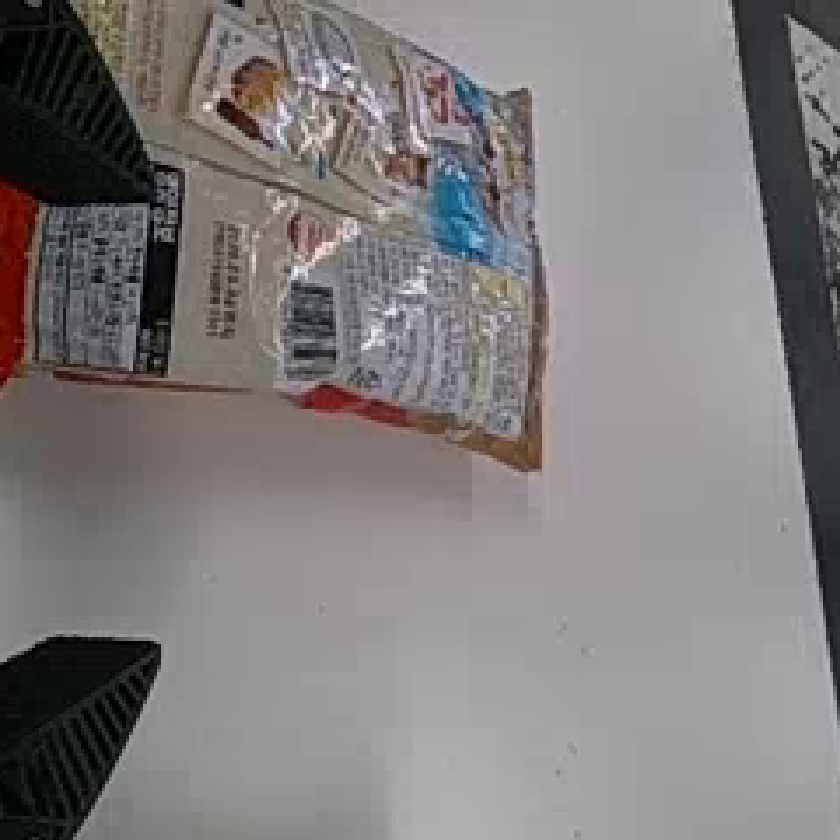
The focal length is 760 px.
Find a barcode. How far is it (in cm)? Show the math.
Position in the image: (309, 330)
Edges: (311, 285), (311, 379)
Apparent span = 379 - 285 = 94 px
Physical span ~ 2.9 cm
Distance from the camera = focal length * physical span / apparent span = 760 * 2.9 / 94 = 23.4 cm
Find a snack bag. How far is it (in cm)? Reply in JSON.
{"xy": [320, 274], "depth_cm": 23.7}
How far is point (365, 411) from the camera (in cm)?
25.3
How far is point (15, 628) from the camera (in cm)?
21.5
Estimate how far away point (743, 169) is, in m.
0.52
